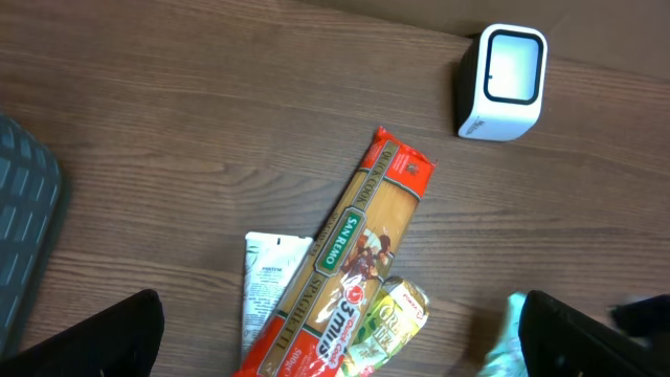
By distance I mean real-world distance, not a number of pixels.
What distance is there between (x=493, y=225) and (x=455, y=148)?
0.368 feet

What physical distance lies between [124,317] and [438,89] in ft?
1.554

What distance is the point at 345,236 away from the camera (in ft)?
1.146

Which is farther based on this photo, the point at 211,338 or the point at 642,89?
the point at 642,89

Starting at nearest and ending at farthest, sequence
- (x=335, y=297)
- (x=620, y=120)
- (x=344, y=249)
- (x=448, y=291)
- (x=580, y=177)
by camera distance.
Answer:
1. (x=335, y=297)
2. (x=344, y=249)
3. (x=448, y=291)
4. (x=580, y=177)
5. (x=620, y=120)

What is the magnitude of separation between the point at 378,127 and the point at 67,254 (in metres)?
0.382

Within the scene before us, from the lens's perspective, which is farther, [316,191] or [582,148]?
[582,148]

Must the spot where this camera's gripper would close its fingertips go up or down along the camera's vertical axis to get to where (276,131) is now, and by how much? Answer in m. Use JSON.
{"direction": "up", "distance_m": 0.106}

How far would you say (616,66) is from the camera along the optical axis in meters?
0.527

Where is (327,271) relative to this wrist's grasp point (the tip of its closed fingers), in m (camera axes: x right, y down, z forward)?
(-0.009, 0.046, 0.234)

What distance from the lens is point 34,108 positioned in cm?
38.8

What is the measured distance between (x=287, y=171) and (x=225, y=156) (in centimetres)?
7.5

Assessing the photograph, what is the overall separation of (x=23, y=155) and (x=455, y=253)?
453mm

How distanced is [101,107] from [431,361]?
0.485 m

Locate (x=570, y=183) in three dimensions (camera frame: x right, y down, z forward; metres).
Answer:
(0.324, -0.008, 0.469)

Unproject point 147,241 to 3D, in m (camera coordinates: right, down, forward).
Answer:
(-0.208, 0.057, 0.370)

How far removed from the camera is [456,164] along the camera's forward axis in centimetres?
45.0

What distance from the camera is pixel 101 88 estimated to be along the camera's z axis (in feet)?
1.333

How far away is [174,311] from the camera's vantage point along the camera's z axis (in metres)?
0.356

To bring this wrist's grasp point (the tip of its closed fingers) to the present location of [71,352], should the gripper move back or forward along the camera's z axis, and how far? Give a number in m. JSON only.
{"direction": "back", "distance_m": 0.032}

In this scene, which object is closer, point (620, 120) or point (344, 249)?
point (344, 249)

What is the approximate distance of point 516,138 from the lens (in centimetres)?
47.4

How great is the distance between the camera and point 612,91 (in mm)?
523

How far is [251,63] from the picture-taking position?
0.444 m

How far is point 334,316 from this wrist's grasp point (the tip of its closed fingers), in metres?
0.228

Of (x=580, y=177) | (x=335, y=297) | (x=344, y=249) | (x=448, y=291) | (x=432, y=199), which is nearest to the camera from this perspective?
(x=335, y=297)

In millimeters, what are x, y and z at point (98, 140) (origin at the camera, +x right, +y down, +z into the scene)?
(-275, -56, 390)
